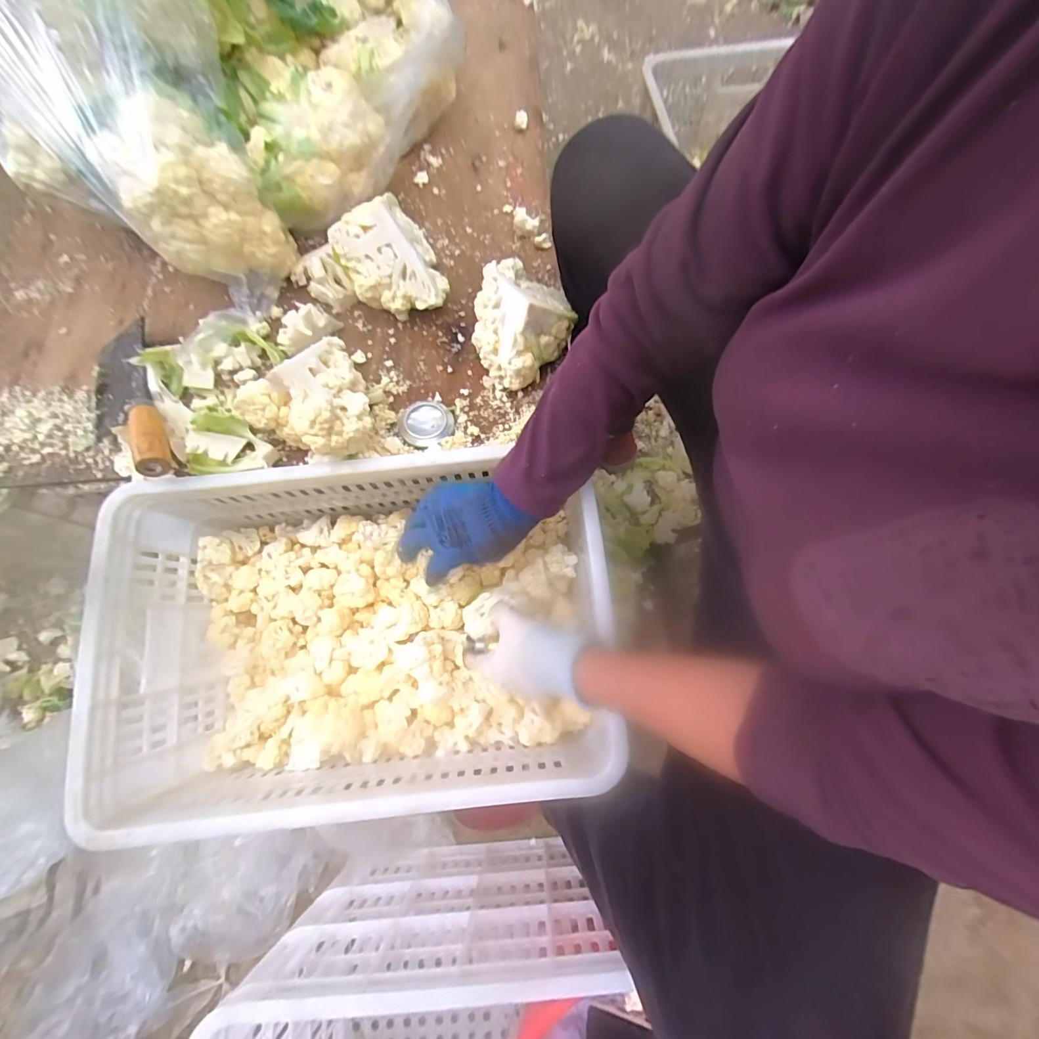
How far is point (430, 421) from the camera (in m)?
0.512
